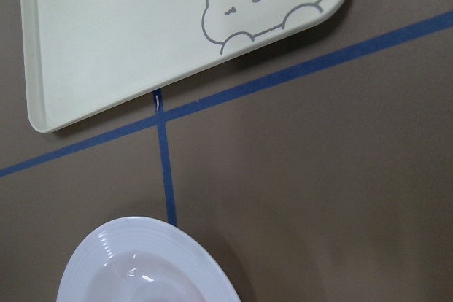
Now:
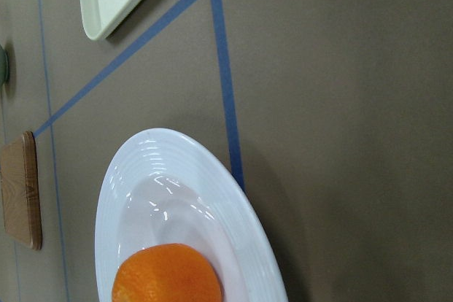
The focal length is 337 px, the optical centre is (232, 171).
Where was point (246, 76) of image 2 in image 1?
[184, 186]
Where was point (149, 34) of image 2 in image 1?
[99, 139]
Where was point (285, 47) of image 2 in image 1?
[210, 173]
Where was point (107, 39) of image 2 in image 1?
[54, 132]
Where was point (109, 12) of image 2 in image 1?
[57, 111]
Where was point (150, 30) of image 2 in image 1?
[100, 136]
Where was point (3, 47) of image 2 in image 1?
out of view
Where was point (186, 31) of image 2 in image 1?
[135, 145]
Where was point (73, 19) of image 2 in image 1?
[8, 103]
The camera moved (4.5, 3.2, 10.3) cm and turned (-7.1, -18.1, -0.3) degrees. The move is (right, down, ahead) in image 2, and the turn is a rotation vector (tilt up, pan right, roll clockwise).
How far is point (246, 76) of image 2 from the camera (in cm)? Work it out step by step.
Match in image 1: (184, 186)
Lens distortion: small
Corrected for the turn = (184, 186) rotated by (7.1, 18.1, 0.3) degrees = (292, 144)
Disparity in y = 144 - 76 = 68 px
Pixels from centre = 144 - 171 = -27 px
Depth = (focal length × move down - pixels from centre × move ahead) / disparity = (337 × 3.2 - (-27) × 10.3) / 68 = (1078.4 - (-278.1)) / 68 = 1356.5 / 68 = 19.9 cm
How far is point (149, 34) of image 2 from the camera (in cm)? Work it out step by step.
Match in image 1: (99, 139)
Lens distortion: small
Corrected for the turn = (99, 139) rotated by (7.1, 18.1, 0.3) degrees = (211, 99)
Disparity in y = 99 - 34 = 65 px
Pixels from centre = 99 - 171 = -72 px
Depth = (focal length × move down - pixels from centre × move ahead) / disparity = (337 × 3.2 - (-72) × 10.3) / 65 = (1078.4 - (-741.6)) / 65 = 1820 / 65 = 28.0 cm
